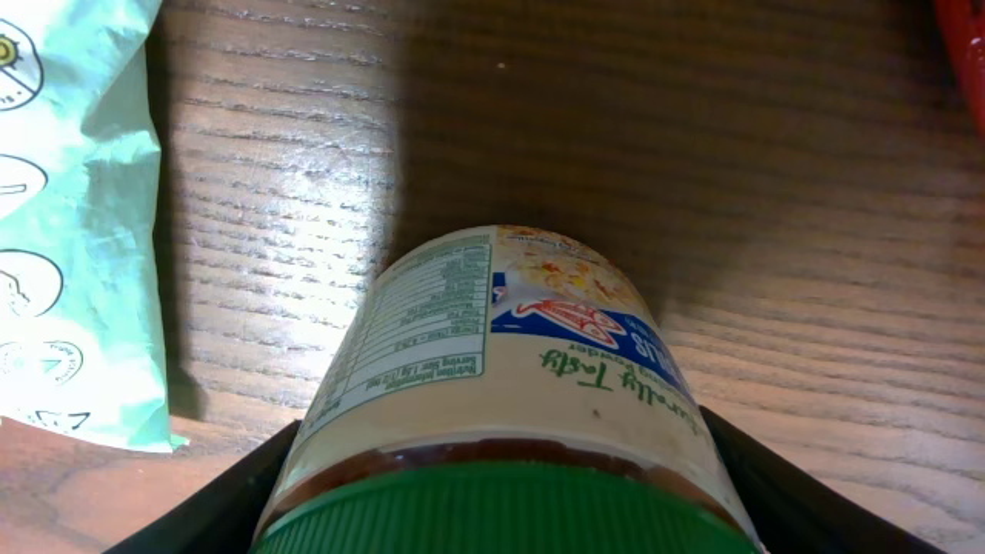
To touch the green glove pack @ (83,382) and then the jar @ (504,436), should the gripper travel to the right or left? right
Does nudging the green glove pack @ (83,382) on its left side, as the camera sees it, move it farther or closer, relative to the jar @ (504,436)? closer
